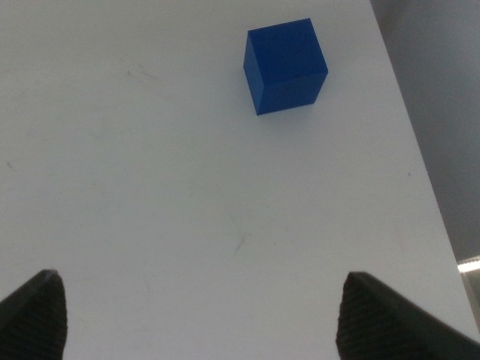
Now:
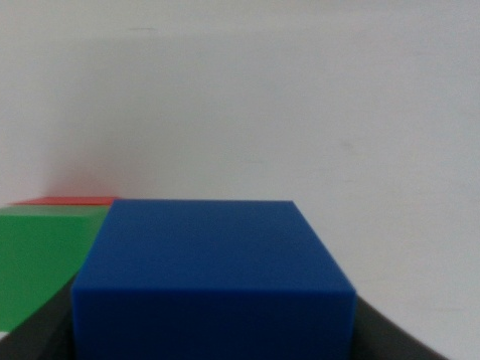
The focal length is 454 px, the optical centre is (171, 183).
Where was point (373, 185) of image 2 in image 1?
[46, 188]
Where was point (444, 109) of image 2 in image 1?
[94, 134]
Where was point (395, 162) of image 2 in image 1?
[61, 171]
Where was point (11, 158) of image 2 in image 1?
out of view
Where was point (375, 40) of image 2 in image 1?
[48, 96]
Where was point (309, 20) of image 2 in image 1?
[5, 88]
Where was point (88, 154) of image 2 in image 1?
out of view
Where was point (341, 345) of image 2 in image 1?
on the gripper
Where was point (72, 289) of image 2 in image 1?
on the gripper
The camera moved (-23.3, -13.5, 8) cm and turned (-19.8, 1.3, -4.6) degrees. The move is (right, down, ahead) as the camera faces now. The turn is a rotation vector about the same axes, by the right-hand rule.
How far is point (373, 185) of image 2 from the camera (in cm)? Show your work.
In image 1: (46, 188)
Lens distortion: small
Corrected for the turn = (46, 188) rotated by (19.8, -1.3, 4.6) degrees = (33, 13)
Parallax in x = 33 - 373 = -340 px
Pixels from centre = 33 - 171 = -138 px
Depth = (focal length · move right - pixels from centre · move ahead) / parallax = (454 · (-23.3) - (-138) · 8) / (-340) = (-10578.2 - (-1104)) / (-340) = -9474.2 / (-340) = 27.9 cm
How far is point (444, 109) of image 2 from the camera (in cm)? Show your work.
In image 1: (94, 134)
Lens distortion: small
Corrected for the turn = (94, 134) rotated by (19.8, -1.3, 4.6) degrees = (86, -46)
Parallax in x = 86 - 444 = -358 px
Pixels from centre = 86 - 171 = -85 px
Depth = (focal length · move right - pixels from centre · move ahead) / parallax = (454 · (-23.3) - (-85) · 8) / (-358) = (-10578.2 - (-680)) / (-358) = -9898.2 / (-358) = 27.6 cm
